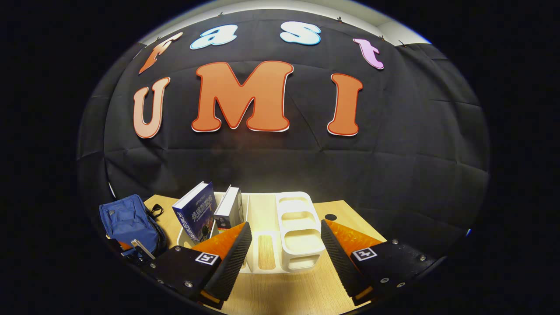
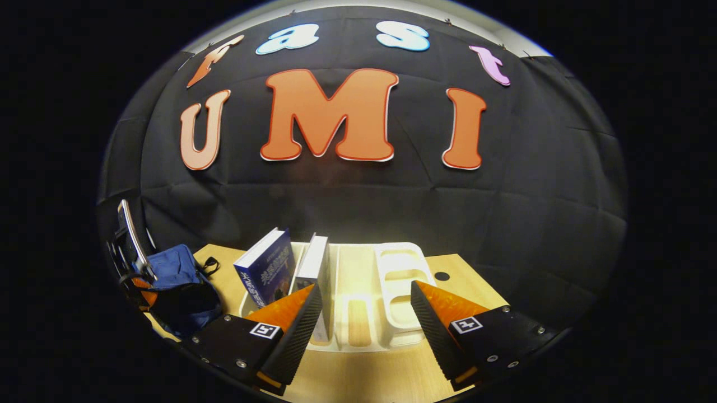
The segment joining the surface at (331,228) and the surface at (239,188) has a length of 13.3 in.
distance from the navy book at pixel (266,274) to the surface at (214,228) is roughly 20.7 in
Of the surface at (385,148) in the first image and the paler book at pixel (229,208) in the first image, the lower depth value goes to the paler book at pixel (229,208) in the first image.
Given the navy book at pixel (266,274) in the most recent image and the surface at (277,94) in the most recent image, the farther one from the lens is the surface at (277,94) in the most recent image.
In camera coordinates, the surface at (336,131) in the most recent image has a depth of 16.8 in.
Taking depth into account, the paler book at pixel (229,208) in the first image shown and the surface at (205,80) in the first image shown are 20.1 in apart.
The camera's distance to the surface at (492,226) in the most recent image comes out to 22.6 in.
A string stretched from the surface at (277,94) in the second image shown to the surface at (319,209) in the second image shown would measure 16.4 in.
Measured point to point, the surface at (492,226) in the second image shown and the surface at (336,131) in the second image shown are 27.3 in apart.
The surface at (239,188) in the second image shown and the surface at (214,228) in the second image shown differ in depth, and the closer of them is the surface at (239,188) in the second image shown.
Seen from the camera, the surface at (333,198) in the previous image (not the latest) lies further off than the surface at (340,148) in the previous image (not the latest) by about 3.8 in.
